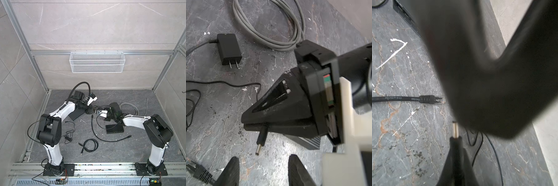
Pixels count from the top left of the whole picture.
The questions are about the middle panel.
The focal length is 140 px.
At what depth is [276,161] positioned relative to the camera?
0.244m

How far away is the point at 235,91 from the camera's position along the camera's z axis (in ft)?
0.802

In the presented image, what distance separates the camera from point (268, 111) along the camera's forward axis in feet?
0.459

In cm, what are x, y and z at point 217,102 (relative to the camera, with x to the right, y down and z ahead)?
(-10.7, 1.4, 22.1)

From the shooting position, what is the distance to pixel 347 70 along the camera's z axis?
13.4cm

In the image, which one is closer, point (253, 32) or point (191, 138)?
point (191, 138)

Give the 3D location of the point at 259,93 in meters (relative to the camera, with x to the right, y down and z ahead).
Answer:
(-0.040, 0.000, 0.269)

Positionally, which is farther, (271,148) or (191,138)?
(271,148)

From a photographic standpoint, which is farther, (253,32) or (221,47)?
(253,32)

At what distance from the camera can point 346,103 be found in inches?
4.12

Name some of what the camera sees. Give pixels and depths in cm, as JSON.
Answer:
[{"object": "small black barrel plug", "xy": [260, 140], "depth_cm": 13.0}, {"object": "black adapter", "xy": [229, 48], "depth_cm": 23.7}]

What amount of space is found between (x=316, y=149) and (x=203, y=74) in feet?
0.854

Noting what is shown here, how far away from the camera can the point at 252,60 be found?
11.20 inches

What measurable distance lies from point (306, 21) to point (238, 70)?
0.965 ft

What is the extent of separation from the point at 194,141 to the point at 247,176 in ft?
0.315

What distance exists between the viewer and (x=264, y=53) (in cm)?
30.8

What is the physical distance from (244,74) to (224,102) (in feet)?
0.225

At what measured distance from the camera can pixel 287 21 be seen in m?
0.387
